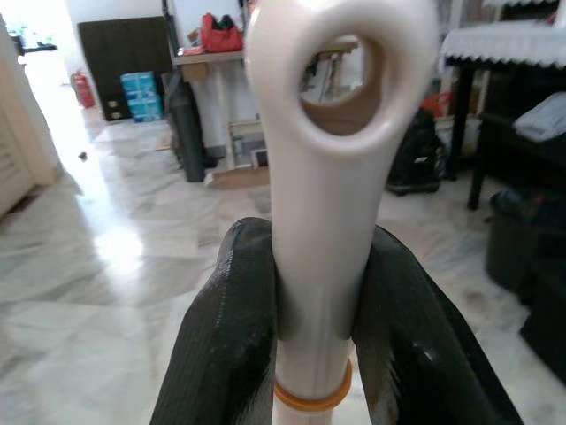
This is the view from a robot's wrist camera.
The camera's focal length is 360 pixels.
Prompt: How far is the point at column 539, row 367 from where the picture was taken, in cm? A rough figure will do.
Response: 94 centimeters

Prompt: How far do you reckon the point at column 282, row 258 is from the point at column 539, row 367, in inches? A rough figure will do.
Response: 46 inches

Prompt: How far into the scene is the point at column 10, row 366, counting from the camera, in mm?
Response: 1044 millimeters

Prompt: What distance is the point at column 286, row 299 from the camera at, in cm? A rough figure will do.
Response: 7 centimeters

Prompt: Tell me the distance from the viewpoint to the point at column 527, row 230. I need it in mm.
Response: 1029 millimeters

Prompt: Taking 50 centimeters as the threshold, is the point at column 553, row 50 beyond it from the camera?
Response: yep

